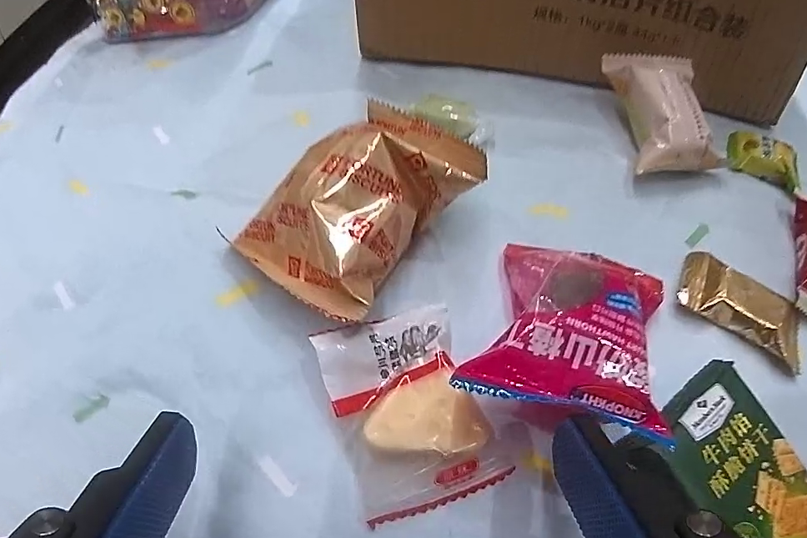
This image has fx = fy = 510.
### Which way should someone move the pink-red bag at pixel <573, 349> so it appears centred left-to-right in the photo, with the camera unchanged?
Left

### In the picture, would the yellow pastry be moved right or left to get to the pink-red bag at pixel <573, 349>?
Right

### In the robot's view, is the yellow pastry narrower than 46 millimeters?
Yes

